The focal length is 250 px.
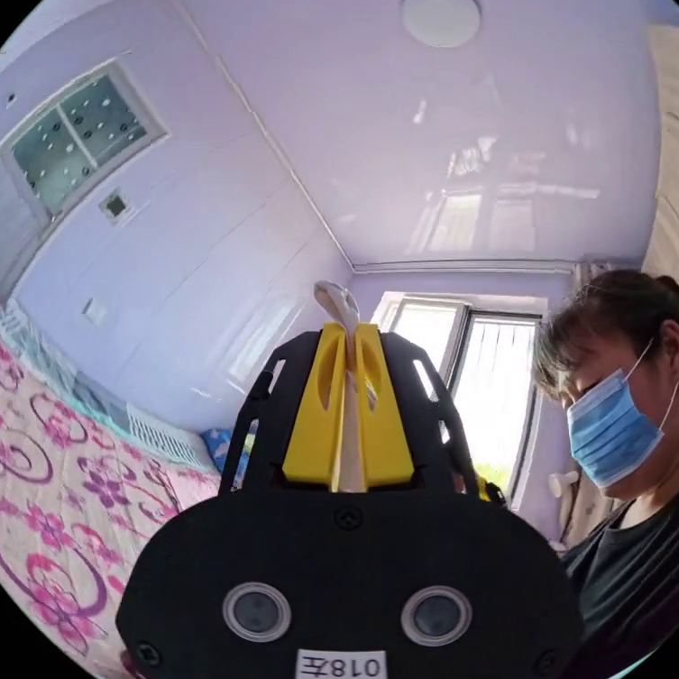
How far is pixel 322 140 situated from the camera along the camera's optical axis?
155.1 centimetres

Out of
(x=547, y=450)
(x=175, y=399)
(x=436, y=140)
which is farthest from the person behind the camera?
(x=175, y=399)

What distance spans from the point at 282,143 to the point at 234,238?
915 mm

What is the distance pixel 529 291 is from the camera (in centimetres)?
164.8

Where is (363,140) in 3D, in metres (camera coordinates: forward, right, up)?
(1.439, 0.154, 1.402)

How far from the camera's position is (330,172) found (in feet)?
5.870

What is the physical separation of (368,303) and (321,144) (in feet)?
4.846

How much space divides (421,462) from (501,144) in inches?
72.39

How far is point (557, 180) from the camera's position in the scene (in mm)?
1029

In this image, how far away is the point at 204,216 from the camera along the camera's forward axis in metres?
1.509

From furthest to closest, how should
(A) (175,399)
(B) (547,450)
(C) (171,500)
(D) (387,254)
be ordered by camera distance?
(D) (387,254), (A) (175,399), (B) (547,450), (C) (171,500)

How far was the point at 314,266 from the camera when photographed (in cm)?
233.7

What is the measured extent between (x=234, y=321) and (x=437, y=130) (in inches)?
77.06

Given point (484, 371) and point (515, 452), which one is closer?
point (515, 452)

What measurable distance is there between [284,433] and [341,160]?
2.114m

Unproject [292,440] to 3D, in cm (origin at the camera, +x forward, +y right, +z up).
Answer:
(7.2, -1.4, -3.0)

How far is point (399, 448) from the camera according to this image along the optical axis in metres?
0.069

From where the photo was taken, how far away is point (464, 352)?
1.882m

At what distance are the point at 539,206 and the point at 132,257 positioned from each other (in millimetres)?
2724

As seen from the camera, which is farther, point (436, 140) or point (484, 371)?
point (484, 371)

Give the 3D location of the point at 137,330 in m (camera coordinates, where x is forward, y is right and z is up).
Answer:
(1.321, -1.289, 0.034)

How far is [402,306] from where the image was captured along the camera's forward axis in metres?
2.290

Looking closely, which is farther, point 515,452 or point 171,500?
point 515,452
